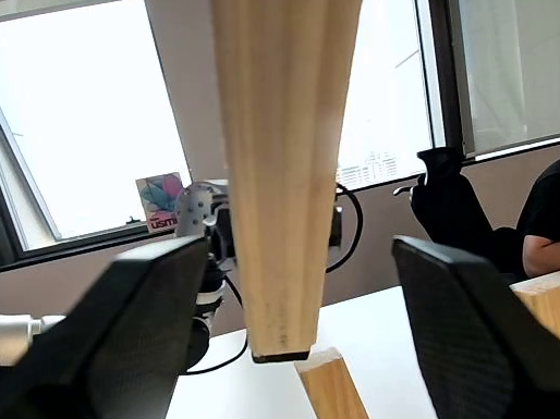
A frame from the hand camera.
which one is more distant the spot at pixel column 437, row 254 or the spot at pixel column 264, row 336
[A] the spot at pixel column 264, row 336
[B] the spot at pixel column 437, row 254
A
which one is more distant the spot at pixel column 153, row 356 or the spot at pixel column 312, row 136
[A] the spot at pixel column 153, row 356
[B] the spot at pixel column 312, row 136
B
which one is more distant the spot at pixel column 158, row 303 or the spot at pixel column 256, row 352
[A] the spot at pixel column 158, row 303
[B] the spot at pixel column 256, row 352
B
What's the as-the-crow-flies distance from the spot at pixel column 153, row 356 to the spot at pixel column 256, row 352?
[A] 10.5 cm
[B] 6.3 cm
A
How far does the spot at pixel column 264, row 336 sit from the spot at pixel column 437, row 254?
[A] 6.4 cm
[B] 10.3 cm
B
